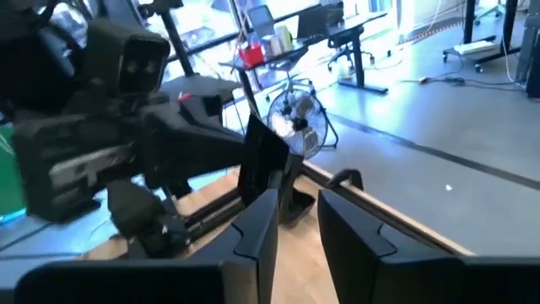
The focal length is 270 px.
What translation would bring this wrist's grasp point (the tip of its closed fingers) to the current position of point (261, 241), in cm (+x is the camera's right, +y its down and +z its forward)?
(-1.4, 0.3, -4.4)

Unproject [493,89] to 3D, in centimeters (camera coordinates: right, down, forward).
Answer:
(200.2, -57.6, 249.2)

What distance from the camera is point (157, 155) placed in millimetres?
187

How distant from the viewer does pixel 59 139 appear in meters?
0.151

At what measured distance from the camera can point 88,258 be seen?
62.8cm

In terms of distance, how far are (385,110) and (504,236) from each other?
1639 mm

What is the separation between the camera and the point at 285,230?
21.79 inches

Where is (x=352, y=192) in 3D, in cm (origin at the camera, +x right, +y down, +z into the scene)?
(16.1, 8.5, 57.6)

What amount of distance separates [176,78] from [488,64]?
10.695ft

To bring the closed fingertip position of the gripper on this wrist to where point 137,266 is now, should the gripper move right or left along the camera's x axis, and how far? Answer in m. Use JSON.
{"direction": "left", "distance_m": 0.028}

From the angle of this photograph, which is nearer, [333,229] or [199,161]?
[333,229]

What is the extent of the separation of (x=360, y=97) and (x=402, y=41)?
190.2 centimetres

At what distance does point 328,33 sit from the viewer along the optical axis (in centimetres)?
258.1

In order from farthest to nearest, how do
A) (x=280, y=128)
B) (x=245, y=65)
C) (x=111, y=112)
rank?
(x=245, y=65)
(x=280, y=128)
(x=111, y=112)

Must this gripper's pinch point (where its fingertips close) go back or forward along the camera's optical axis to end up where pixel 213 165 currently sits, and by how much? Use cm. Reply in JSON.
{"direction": "forward", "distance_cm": 8.3}

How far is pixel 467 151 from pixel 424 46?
8.909 feet

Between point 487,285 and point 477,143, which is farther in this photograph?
point 477,143

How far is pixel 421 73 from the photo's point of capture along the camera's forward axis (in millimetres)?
3209

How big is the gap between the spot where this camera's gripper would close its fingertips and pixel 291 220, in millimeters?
465

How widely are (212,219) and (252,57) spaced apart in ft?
6.159

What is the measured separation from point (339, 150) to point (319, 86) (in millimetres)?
1647

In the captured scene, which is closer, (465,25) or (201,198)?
(201,198)

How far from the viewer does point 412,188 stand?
174.1 cm

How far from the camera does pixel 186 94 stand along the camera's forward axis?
1064 millimetres

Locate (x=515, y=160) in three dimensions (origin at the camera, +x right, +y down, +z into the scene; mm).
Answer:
(1514, 53, 1712)

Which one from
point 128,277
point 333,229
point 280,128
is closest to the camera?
point 128,277

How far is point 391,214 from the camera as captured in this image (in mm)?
499
